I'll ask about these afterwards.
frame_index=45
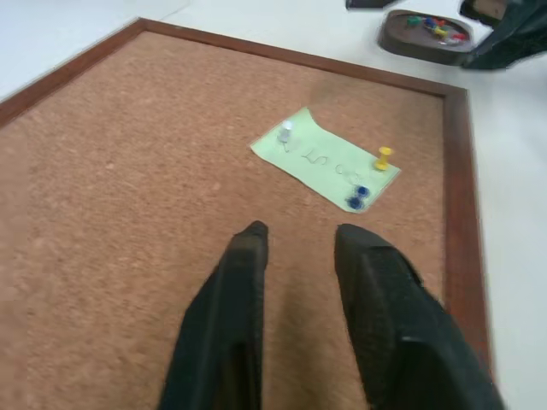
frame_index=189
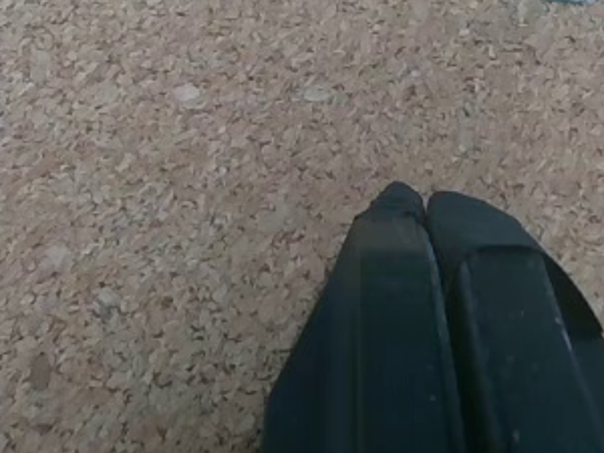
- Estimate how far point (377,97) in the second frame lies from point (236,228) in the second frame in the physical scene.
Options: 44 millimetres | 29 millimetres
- 29 millimetres
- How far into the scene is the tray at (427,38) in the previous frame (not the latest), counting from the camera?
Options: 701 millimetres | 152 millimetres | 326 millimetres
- 326 millimetres
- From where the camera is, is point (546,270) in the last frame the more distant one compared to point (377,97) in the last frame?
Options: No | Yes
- No
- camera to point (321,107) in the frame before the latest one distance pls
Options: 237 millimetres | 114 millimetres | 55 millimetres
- 237 millimetres
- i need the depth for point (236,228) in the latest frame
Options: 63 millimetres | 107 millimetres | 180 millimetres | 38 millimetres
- 107 millimetres
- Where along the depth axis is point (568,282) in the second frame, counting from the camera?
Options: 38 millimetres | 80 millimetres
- 80 millimetres
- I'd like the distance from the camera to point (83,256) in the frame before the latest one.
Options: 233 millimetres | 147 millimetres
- 147 millimetres
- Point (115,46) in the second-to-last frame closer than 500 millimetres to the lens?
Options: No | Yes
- Yes
